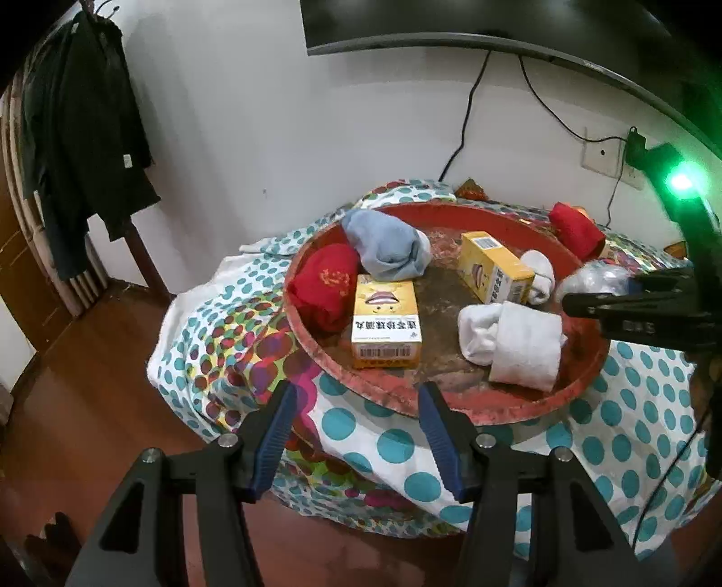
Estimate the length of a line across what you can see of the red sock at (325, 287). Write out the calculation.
Actual size ≈ 5.5 cm
Endpoints: (290, 281), (354, 293)
Size in the image = √((354 − 290)² + (293 − 281)²) = 65 px
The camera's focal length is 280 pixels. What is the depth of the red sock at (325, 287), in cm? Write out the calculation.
Depth = focal length × actual size ÷ size in the image = 280 × 5.5 ÷ 65 = 23.7 cm
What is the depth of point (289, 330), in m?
0.25
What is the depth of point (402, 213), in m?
0.37
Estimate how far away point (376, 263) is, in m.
0.23
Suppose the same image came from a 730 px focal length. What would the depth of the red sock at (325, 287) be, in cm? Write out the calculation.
Depth = focal length × actual size ÷ size in the image = 730 × 5.5 ÷ 65 = 61.8 cm
